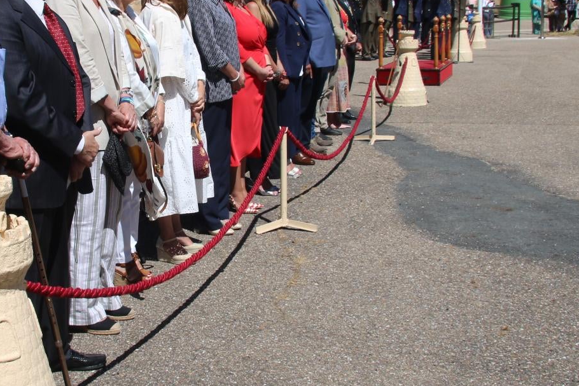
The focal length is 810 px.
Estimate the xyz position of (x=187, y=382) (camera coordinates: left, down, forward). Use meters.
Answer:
(0.48, 0.88, 3.79)

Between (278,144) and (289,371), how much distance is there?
272 cm

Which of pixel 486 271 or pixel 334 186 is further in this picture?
pixel 334 186

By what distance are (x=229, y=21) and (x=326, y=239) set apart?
184cm

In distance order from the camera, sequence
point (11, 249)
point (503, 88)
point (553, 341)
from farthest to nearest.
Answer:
point (503, 88), point (553, 341), point (11, 249)

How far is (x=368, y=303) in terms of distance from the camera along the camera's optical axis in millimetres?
4848

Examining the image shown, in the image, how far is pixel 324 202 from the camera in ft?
23.5

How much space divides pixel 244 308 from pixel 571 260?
7.63 ft

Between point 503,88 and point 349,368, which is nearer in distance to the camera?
point 349,368

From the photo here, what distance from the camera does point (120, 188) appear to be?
4.57 meters

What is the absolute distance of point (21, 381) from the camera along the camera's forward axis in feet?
6.58

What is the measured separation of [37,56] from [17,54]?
0.38ft

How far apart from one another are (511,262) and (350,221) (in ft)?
4.50

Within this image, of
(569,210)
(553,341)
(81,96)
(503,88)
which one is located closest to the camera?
(81,96)

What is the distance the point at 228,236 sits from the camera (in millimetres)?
6141

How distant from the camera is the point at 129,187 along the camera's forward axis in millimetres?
4972

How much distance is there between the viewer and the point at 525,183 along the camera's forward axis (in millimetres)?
7833

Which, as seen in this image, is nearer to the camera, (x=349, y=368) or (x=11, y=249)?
(x=11, y=249)

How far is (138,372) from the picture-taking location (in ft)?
12.7

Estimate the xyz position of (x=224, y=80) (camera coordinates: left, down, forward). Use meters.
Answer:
(0.51, -0.88, 6.29)

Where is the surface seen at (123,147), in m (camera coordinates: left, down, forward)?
(0.95, -0.26, 4.55)

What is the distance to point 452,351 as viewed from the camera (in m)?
4.22

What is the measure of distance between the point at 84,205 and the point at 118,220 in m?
0.54
